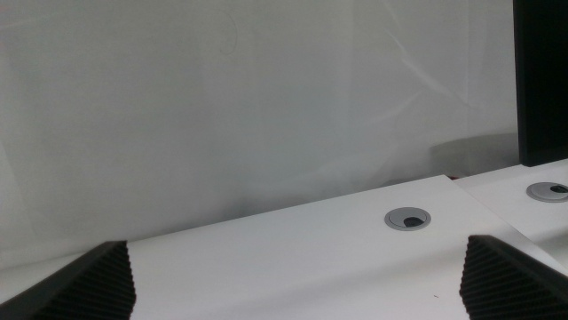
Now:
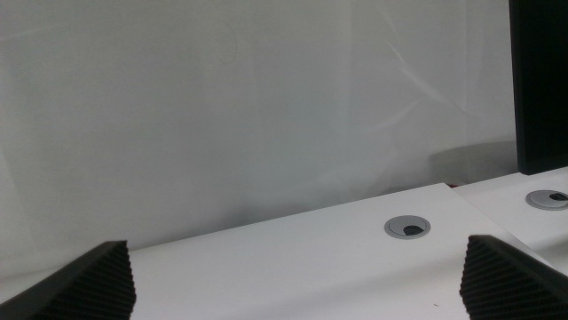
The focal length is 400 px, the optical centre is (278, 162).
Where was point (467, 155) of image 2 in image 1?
[468, 147]
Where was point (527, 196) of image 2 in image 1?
[528, 188]
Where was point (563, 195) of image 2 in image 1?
[563, 187]
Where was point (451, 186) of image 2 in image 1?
[451, 178]
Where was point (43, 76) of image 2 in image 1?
[42, 66]
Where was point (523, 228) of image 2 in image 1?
[523, 220]
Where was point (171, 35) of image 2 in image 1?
[171, 24]
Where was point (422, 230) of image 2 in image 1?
[422, 222]
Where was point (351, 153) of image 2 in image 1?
[352, 145]
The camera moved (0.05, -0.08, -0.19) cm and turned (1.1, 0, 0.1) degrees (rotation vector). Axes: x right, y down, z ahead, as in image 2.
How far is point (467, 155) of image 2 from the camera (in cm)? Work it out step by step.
Same point in image 1: (468, 147)
Lens distortion: small
With the camera's turn undone = (468, 147) rotated by (-1.1, 0, -0.1) degrees = (468, 154)
Parallax in x = 468 - 467 = 1 px, too small to triangulate
Depth: about 68.7 cm
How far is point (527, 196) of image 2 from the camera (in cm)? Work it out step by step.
Same point in image 1: (528, 188)
Lens distortion: small
With the camera's turn undone = (528, 188) rotated by (-1.1, 0, -0.1) degrees = (528, 195)
Parallax in x = 528 - 527 = 1 px, too small to triangulate
Depth: about 58.7 cm
